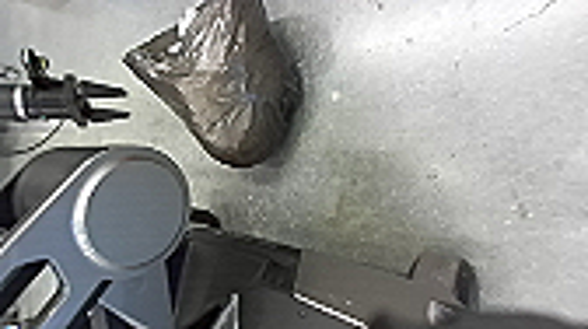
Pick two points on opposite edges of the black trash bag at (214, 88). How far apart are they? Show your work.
Actual span ~ 22.9 cm
Opposite edges: (182, 119), (272, 36)
Apparent span = sqrt((272 - 182)**2 + (119 - 36)**2) = 122 px
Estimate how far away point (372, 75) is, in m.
0.574
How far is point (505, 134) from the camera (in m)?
0.452
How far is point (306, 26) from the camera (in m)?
0.658
